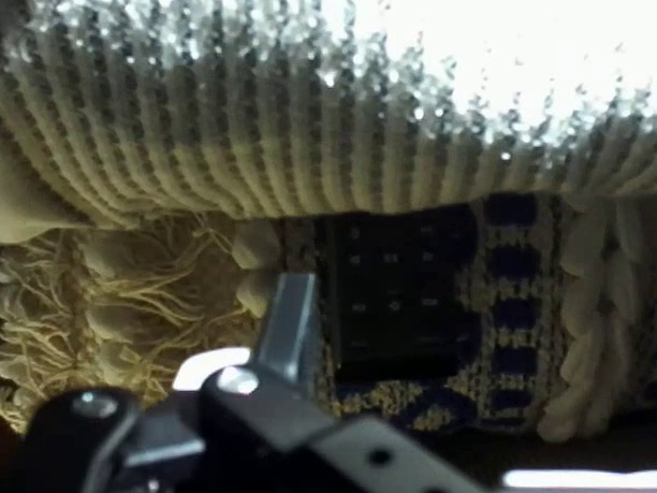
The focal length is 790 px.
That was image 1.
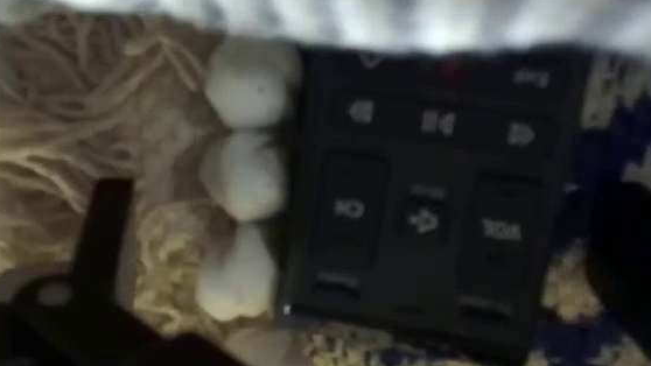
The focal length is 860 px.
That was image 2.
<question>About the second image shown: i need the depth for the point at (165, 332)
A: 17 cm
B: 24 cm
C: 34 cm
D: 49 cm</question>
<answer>A</answer>
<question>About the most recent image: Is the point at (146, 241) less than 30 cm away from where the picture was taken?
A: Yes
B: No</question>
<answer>A</answer>
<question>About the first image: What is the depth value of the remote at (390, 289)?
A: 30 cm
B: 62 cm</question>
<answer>A</answer>
